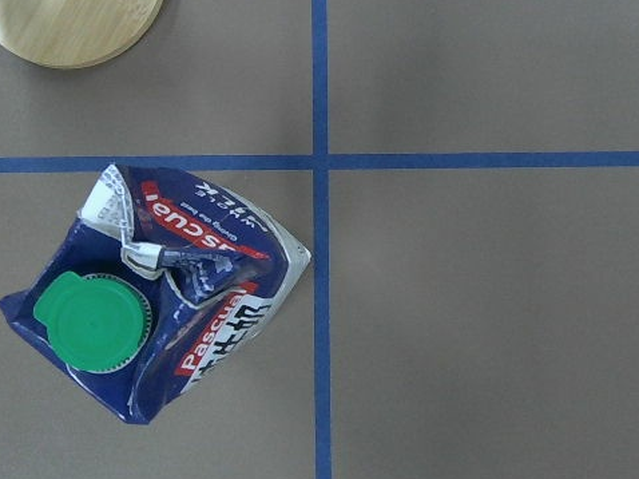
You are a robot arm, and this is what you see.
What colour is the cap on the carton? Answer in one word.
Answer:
Green
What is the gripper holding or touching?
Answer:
Nothing that can be seen.
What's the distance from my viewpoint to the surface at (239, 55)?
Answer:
approx. 411 millimetres
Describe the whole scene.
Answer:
A crumpled blue and white Pascual carton with a green cap lies on a plain grey-brown surface. Blue lines cross the surface, dividing it into sections. Part of a round, light wooden object shows in the top left corner.
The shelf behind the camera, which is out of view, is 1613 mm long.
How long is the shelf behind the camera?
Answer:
The shelf is 1613 mm long.
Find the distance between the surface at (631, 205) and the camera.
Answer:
approx. 400 millimetres
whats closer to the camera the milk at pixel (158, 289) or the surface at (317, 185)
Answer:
the milk at pixel (158, 289)
